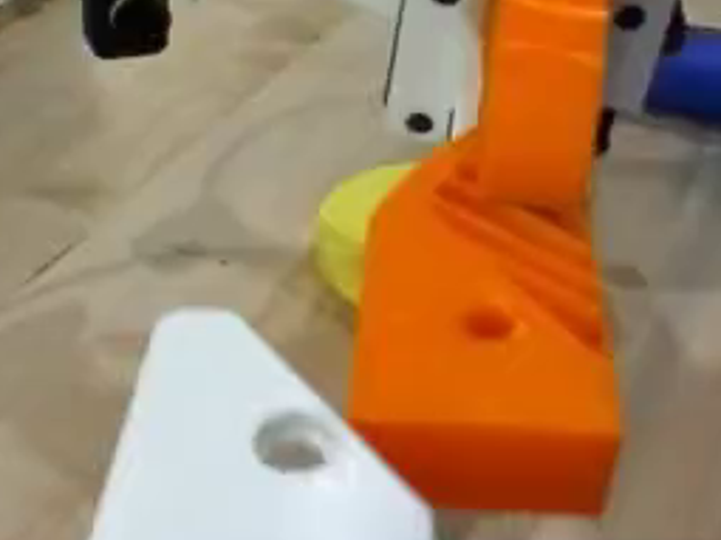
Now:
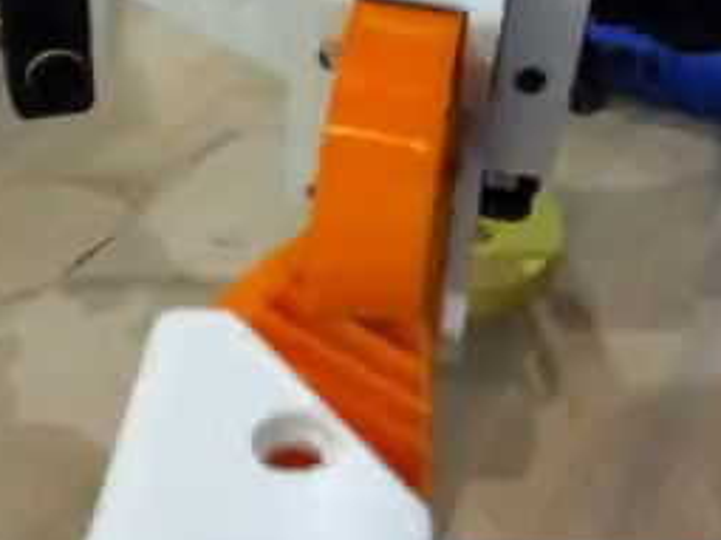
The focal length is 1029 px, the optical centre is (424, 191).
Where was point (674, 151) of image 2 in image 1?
[638, 148]
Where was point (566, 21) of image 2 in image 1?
moved
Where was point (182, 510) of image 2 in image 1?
on the gripper
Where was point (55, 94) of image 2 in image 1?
moved
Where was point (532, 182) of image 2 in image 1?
moved
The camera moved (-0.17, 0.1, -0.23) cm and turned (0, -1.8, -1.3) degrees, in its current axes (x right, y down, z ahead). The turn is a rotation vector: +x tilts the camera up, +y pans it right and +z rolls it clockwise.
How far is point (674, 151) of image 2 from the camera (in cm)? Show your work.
Match in image 1: (638, 148)
Lens distortion: small
With the camera's turn undone = (638, 148) rotated by (0, 1.8, 1.3) degrees = (673, 153)
Parallax in y = 153 - 151 = 2 px, too small to triangulate
Depth ≈ 51.4 cm
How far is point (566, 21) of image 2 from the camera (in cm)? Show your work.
Match in image 1: it moved, so can't triangulate
Depth ≈ 23.4 cm
